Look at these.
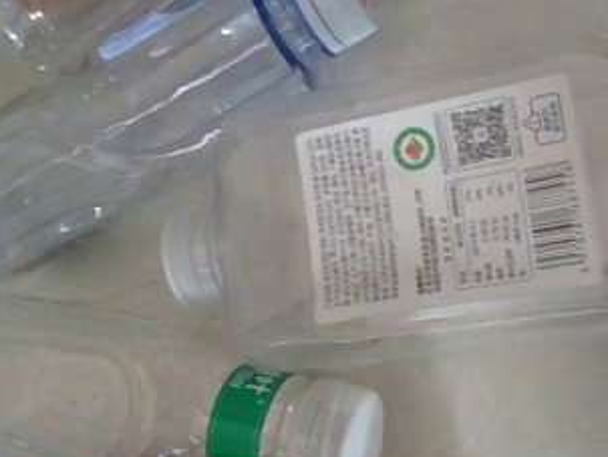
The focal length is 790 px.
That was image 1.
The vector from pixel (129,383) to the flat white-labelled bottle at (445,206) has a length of 0.114 m.
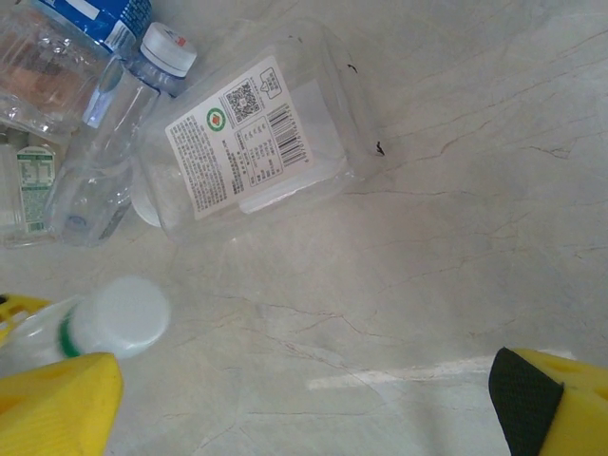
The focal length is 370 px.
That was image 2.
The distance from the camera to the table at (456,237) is 0.205 m.
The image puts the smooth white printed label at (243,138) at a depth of 0.199 m.
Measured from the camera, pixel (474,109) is 0.193 m away.
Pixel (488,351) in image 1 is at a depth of 0.266 m.
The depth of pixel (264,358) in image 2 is 0.276 m.
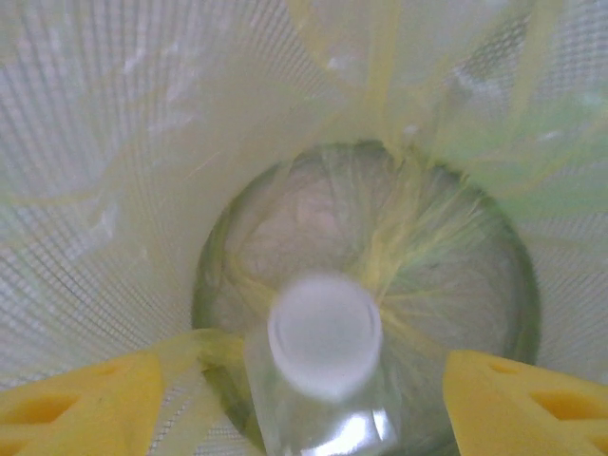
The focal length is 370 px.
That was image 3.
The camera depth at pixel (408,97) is 0.159 m.
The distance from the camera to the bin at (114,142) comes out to 0.113 m.
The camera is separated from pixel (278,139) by 0.198 m.
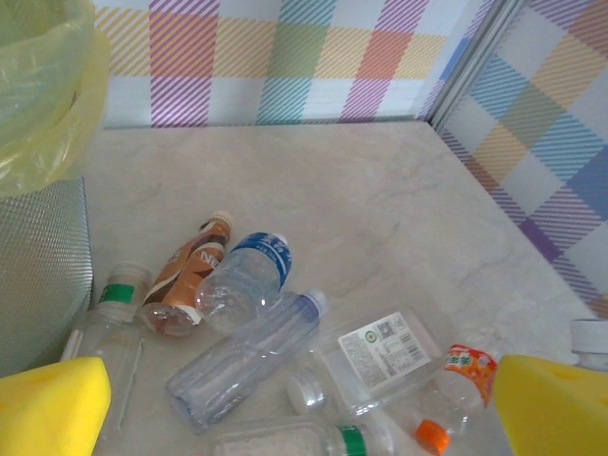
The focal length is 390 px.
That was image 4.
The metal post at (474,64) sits 0.758 m from the camera.
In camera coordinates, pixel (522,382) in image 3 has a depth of 0.071 m.
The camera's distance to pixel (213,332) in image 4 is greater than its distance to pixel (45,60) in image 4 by 0.234 m.
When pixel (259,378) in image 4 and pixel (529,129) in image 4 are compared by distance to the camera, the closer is pixel (259,378) in image 4.
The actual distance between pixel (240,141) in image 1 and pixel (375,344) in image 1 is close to 0.078 m.
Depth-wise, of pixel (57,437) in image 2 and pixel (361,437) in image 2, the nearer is pixel (57,437) in image 2.
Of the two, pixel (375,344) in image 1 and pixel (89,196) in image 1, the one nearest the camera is pixel (375,344) in image 1.
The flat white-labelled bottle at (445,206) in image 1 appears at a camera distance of 0.227 m.
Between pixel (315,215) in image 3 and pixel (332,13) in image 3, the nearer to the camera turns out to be pixel (332,13) in image 3.
